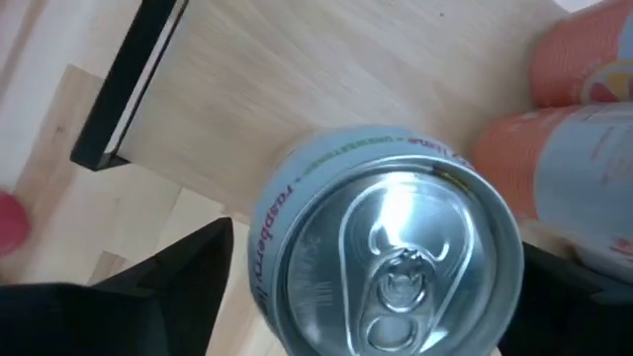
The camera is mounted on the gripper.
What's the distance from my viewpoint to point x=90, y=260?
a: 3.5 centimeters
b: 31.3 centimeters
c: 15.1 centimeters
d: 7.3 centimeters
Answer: b
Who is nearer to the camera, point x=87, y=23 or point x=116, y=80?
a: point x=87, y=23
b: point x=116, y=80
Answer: b
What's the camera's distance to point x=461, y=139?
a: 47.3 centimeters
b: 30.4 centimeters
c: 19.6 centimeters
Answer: c
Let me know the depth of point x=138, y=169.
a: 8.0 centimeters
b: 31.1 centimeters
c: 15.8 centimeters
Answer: b
